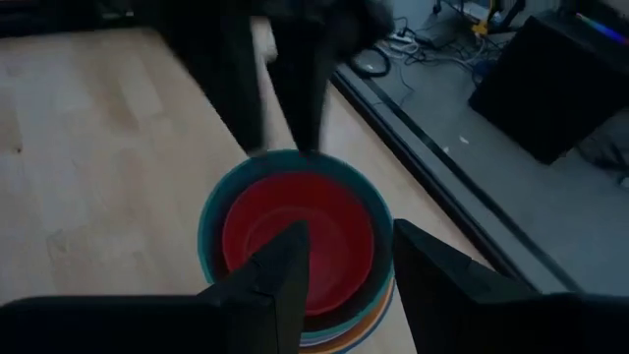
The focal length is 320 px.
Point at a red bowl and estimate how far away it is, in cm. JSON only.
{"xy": [291, 197], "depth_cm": 29.1}
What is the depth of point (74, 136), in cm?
42.6
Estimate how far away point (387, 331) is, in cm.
36.4
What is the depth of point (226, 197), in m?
0.263
